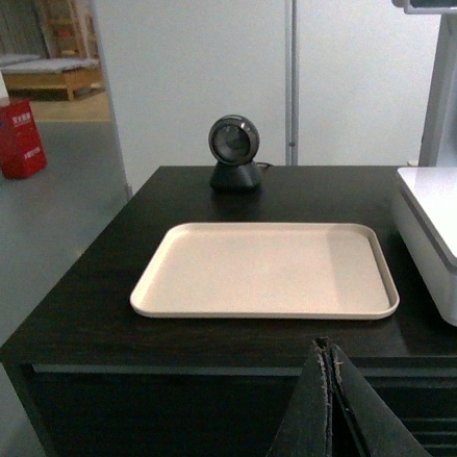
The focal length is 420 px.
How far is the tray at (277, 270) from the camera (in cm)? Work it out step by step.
True span ≈ 30.0 cm
Endpoints: (146, 269), (389, 272)
Span in pixels = √((389 − 146)² + (272 − 269)²) = 243 px
Distance from the camera = focal length × true span ÷ span in pixels = 420 × 30.0 ÷ 243 = 51.9 cm
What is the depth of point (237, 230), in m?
0.63
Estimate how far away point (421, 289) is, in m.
0.49
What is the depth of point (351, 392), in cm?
7.9
